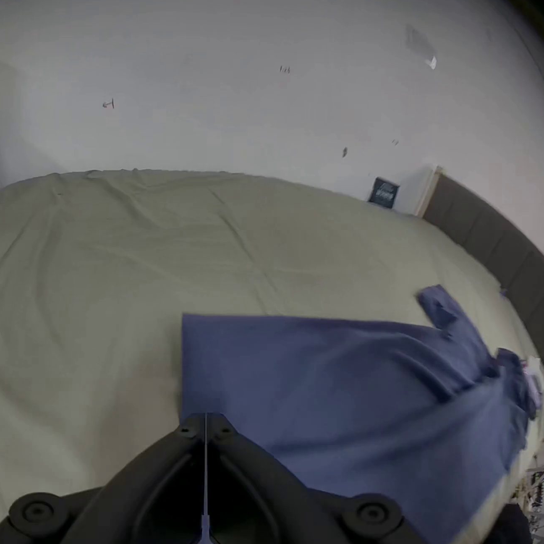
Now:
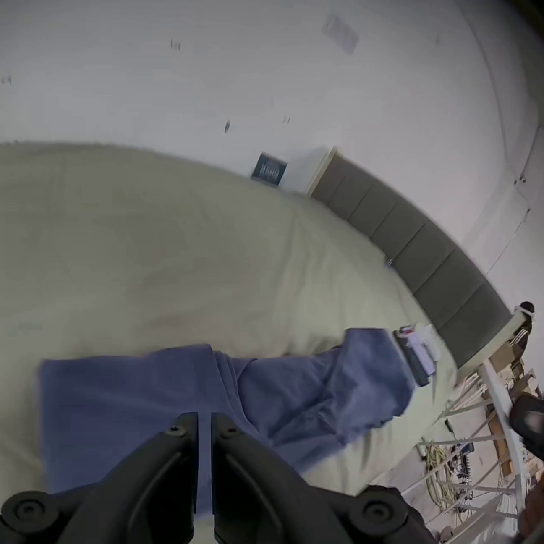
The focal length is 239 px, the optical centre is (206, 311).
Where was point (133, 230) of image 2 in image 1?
[352, 305]
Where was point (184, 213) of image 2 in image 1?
[371, 272]
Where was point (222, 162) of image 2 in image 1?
[341, 189]
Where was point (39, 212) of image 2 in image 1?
[244, 281]
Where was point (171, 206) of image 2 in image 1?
[356, 263]
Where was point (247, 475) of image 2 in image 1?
on the gripper
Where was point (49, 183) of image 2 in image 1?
[221, 233]
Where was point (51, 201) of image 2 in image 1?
[246, 263]
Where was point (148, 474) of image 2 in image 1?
on the gripper
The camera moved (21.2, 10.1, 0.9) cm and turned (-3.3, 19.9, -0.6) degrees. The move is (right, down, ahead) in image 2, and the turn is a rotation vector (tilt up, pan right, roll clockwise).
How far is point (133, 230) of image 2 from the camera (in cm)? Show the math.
In image 1: (352, 305)
Lens distortion: too large to triangulate
Depth ≈ 35.2 cm
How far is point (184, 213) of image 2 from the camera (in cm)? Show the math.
In image 1: (371, 272)
Lens distortion: too large to triangulate
Depth ≈ 45.4 cm
